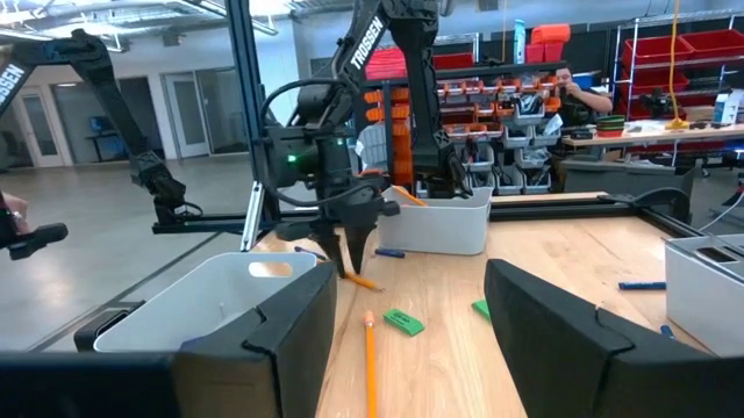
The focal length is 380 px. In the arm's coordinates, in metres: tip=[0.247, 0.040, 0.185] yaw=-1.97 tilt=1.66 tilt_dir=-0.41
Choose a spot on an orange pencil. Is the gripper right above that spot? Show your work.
Orange pencil: pixel (367, 314)
Where the gripper would land: below the picture
Offset right in the picture ≈ -0.033 m
Offset up in the picture ≈ 0.301 m
Picture right, in the arm's axes = (cos(yaw), sin(yaw)) = (cos(-1.97), sin(-1.97)) = (-0.389, -0.921)
Picture up, in the arm's axes = (-sin(yaw), cos(yaw)) = (0.921, -0.389)
Move = offset right * picture right + offset up * picture up = -0.033 * (-0.389, -0.921) + 0.301 * (0.921, -0.389) = (0.290, -0.087) m
New position = tip + move = (0.247, 0.040) + (0.290, -0.087) = (0.537, -0.047) m
Distance to move = sqrt(0.290^2 + (-0.087)^2) = 0.303 m
Lined up (within 0.02 m)? 0.303 >= 0.02, so no
